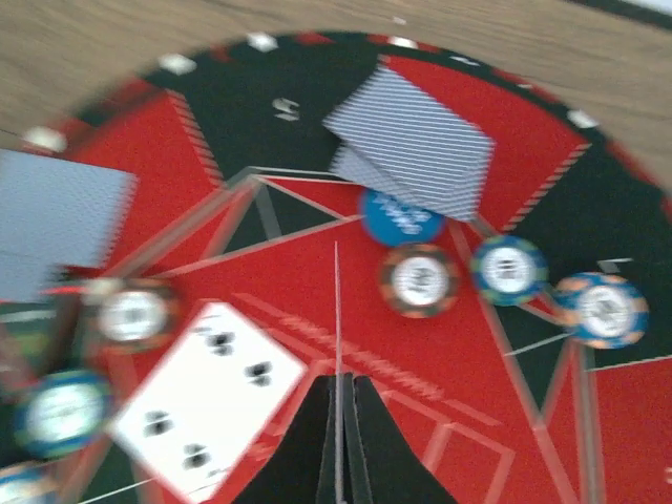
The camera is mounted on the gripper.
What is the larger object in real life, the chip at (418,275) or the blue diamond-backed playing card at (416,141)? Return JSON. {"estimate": "blue diamond-backed playing card"}
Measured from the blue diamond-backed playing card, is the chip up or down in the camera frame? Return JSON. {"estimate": "down"}
